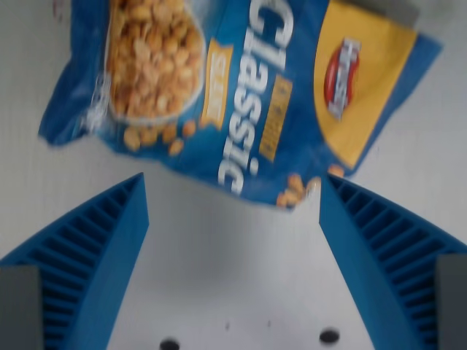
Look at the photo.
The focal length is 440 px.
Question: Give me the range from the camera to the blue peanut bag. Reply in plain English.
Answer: The depth of the blue peanut bag is 29.1 centimetres.

